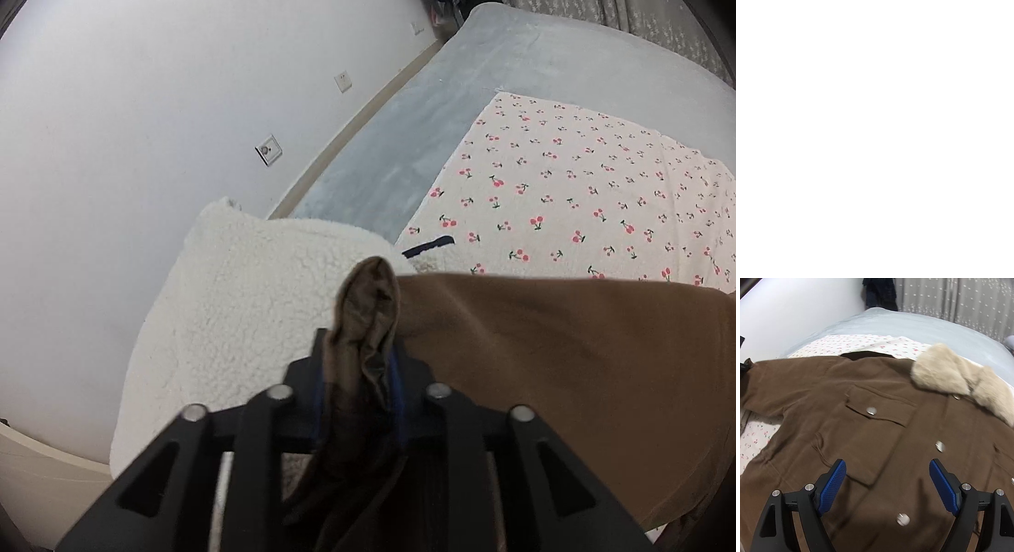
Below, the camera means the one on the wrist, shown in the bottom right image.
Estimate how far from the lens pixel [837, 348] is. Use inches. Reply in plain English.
From where the picture was taken, pixel [837, 348] is about 16.8in away.
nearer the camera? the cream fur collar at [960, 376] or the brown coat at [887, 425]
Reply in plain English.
In this photo, of the cream fur collar at [960, 376] and the brown coat at [887, 425], the one closer to the camera is the brown coat.
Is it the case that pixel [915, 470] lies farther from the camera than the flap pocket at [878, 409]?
nope
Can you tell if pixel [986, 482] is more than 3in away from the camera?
yep
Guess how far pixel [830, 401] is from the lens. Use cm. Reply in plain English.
The distance between the lens and pixel [830, 401] is 22.5cm.
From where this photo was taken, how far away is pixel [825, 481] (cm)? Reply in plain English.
In this image, the depth of pixel [825, 481] is roughly 7.3cm.
